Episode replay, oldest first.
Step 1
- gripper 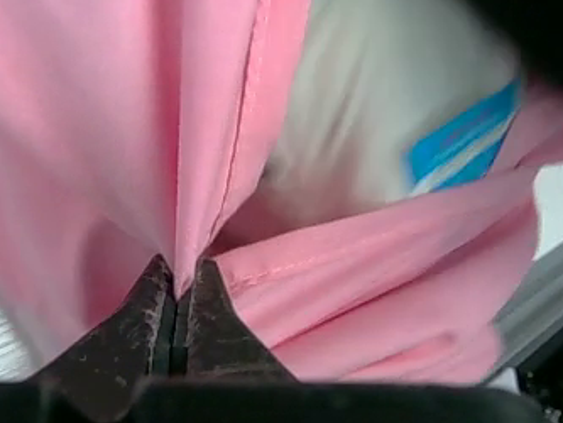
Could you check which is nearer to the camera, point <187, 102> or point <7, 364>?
Point <187, 102>.
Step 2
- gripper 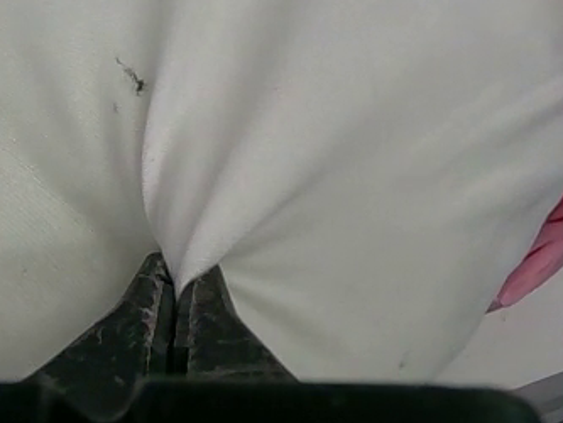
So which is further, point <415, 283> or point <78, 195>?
Point <415, 283>.
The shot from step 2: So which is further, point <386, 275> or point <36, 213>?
Point <386, 275>.
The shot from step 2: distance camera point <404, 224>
Around 20.3 centimetres.
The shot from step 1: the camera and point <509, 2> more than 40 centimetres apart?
No.
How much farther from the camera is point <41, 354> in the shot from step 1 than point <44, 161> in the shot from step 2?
6.5 centimetres.
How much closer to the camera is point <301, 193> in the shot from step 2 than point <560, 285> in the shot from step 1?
30.4 centimetres.
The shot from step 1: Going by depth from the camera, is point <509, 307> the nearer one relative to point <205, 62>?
No.
